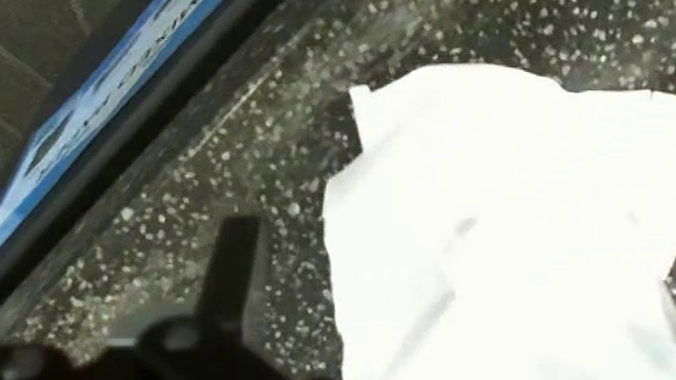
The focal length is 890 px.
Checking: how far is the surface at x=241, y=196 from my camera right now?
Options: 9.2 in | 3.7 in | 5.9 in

9.2 in

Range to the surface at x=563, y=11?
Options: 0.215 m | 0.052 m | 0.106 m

0.215 m

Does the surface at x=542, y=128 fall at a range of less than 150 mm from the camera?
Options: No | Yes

No

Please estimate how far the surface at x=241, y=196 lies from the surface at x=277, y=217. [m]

0.011 m

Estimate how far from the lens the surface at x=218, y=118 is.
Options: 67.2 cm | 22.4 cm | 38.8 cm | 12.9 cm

22.4 cm

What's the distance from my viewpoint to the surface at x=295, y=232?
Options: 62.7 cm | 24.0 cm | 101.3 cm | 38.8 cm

24.0 cm

